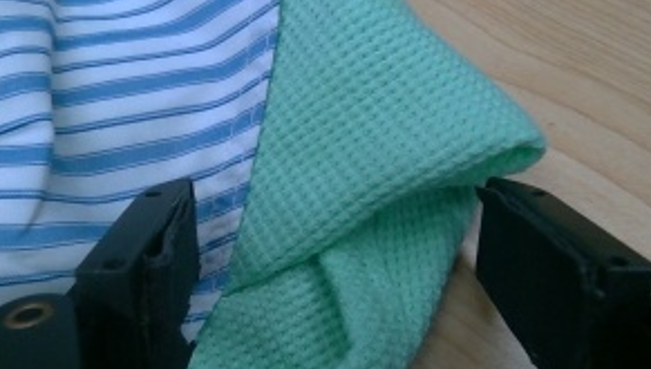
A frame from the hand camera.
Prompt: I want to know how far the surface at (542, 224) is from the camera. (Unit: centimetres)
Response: 7.6

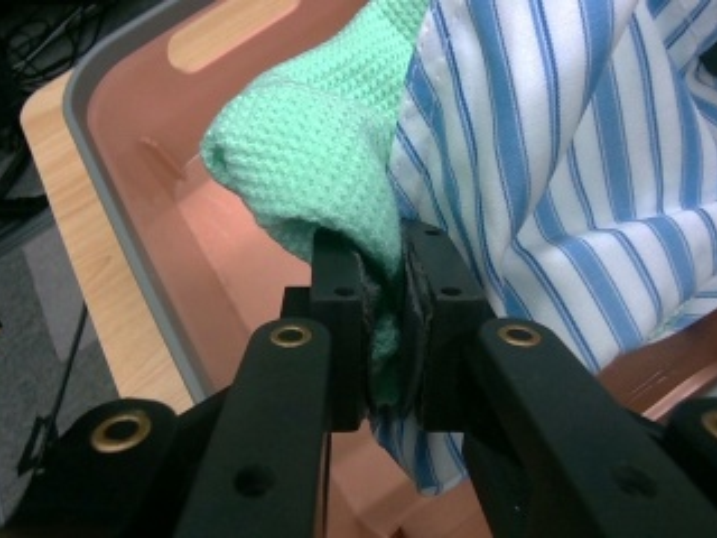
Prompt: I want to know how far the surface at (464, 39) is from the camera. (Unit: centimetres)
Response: 9.4

